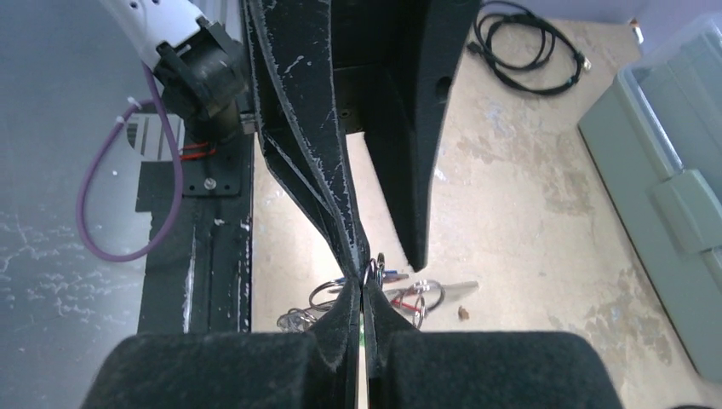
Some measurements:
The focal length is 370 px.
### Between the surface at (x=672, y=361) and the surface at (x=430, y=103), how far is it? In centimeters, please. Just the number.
55.5

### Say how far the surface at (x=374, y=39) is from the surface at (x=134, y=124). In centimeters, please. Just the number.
44.2

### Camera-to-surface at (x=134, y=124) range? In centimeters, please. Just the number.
45.8

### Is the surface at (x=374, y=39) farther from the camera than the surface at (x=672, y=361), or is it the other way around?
surface at (x=672, y=361)

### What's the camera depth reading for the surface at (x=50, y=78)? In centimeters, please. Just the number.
46.2

